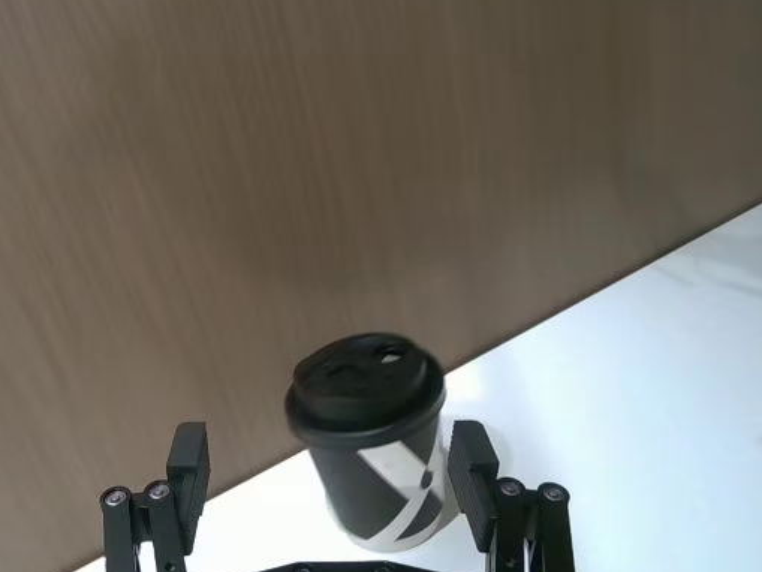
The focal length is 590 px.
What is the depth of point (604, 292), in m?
0.542
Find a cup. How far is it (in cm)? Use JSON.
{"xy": [364, 399], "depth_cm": 29.1}
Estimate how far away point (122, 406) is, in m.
0.374
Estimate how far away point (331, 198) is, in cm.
40.0
